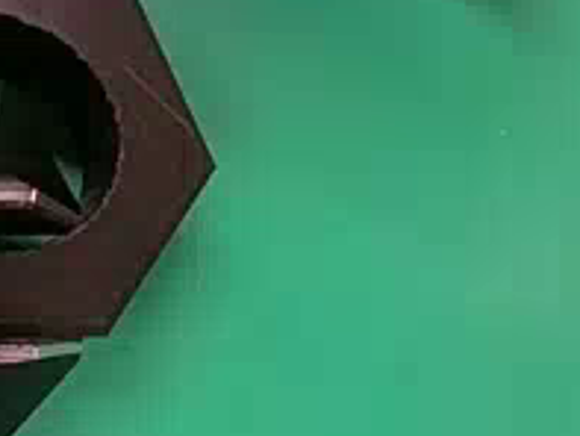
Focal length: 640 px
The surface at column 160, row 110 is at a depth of 6 in.
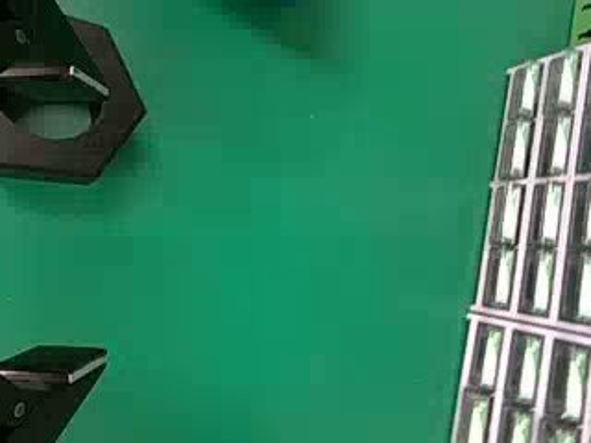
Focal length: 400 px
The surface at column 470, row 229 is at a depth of 19 in.
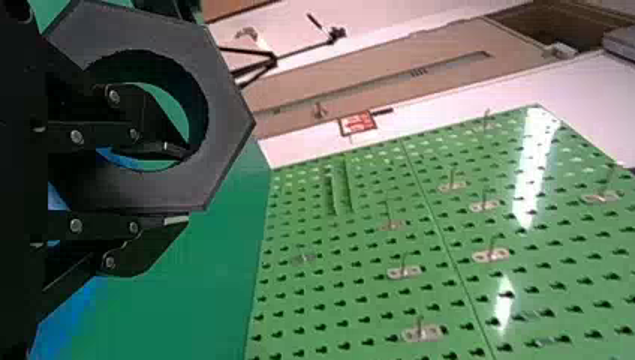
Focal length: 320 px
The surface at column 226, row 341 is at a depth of 26 in.
